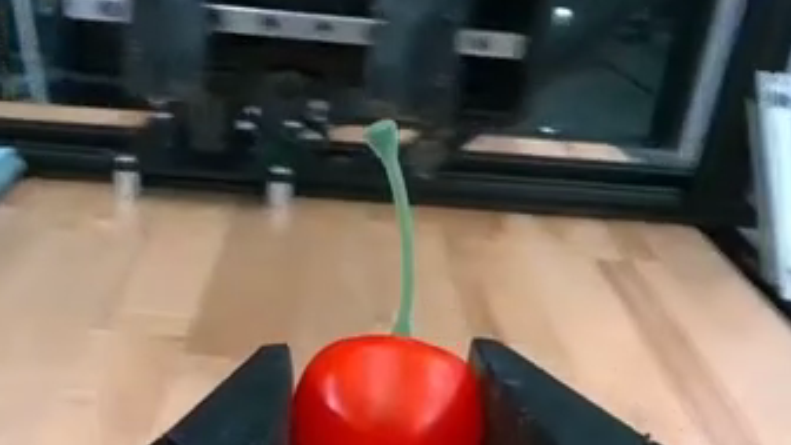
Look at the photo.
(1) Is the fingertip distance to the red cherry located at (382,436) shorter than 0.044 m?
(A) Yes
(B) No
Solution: (A) Yes
